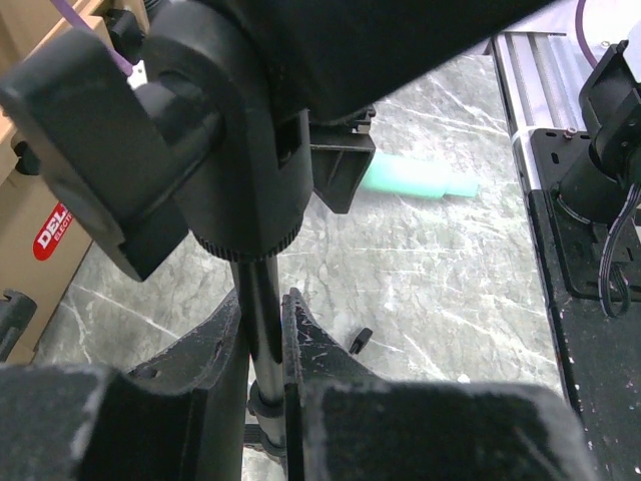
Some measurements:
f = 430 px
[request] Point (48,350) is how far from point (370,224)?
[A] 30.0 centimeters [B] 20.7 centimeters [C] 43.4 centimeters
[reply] [A]
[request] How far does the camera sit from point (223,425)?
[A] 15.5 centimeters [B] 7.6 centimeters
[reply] [B]
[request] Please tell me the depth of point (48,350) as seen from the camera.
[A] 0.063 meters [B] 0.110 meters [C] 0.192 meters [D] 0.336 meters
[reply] [D]
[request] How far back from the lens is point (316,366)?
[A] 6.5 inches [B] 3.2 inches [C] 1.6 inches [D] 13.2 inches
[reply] [B]
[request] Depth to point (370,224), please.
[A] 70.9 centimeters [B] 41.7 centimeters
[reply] [B]
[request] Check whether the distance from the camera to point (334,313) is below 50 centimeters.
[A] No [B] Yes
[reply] [B]
